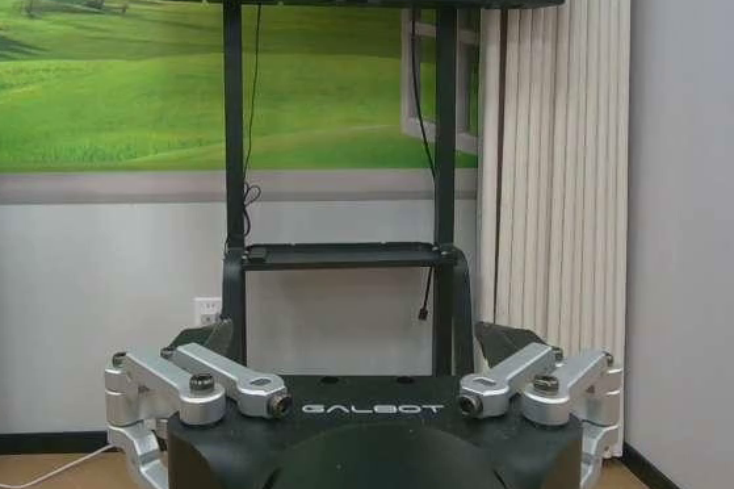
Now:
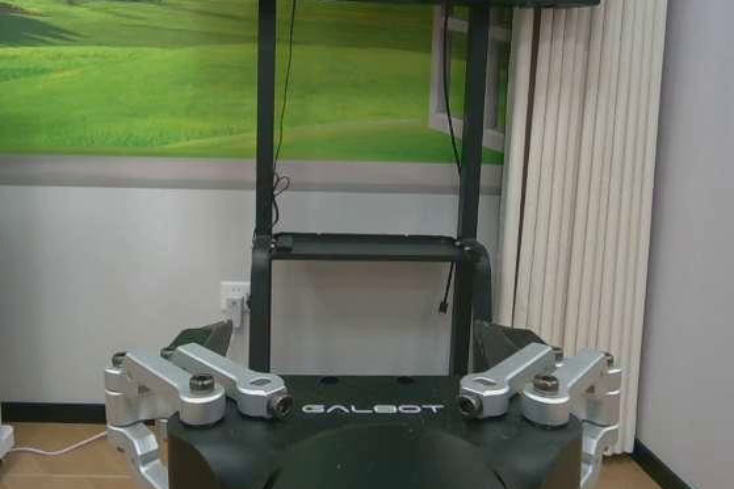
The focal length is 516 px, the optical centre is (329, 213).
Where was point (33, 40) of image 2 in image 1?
out of view
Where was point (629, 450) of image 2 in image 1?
[618, 453]
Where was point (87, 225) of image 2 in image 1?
[52, 244]
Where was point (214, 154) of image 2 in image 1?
[183, 166]
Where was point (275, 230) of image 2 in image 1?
[247, 242]
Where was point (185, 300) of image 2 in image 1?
[157, 318]
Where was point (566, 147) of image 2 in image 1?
[539, 148]
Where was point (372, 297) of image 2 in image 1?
[350, 308]
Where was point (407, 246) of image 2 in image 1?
[383, 253]
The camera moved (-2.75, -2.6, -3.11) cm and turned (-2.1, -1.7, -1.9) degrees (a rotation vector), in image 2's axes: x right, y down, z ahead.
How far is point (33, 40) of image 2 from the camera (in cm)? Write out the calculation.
Same point in image 1: out of view, so can't triangulate
Depth ≈ 133.2 cm
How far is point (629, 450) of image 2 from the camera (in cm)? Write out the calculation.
Same point in image 1: (618, 453)
Lens distortion: small
With the camera's turn undone = (618, 453) rotated by (2.1, 1.7, 1.9) degrees = (626, 444)
Shift in y = 444 − 450 = -6 px, too small to triangulate
Depth ≈ 135.2 cm
